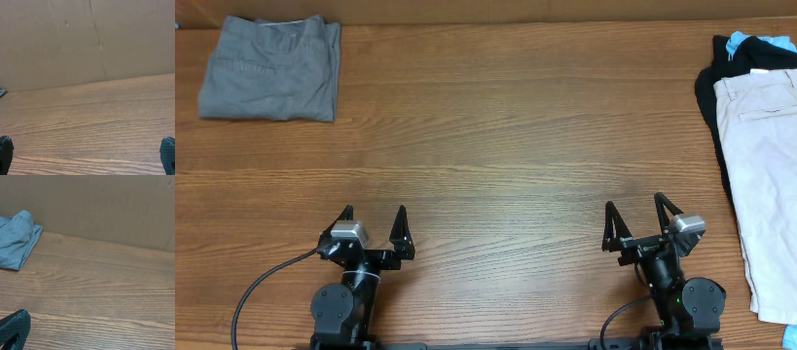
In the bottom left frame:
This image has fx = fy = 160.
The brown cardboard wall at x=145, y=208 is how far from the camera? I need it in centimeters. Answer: 55.4 cm.
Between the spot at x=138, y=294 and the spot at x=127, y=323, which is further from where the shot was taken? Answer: The spot at x=138, y=294.
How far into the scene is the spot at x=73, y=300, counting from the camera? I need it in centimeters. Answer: 33.6 cm.
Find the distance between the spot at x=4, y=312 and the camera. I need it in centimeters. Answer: 28.9 cm.
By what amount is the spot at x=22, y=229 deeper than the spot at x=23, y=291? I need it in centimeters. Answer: 12.4 cm.
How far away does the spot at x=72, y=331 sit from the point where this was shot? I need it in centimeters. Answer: 27.3 cm.
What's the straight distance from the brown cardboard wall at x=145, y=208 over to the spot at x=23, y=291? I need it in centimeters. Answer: 47.5 cm.
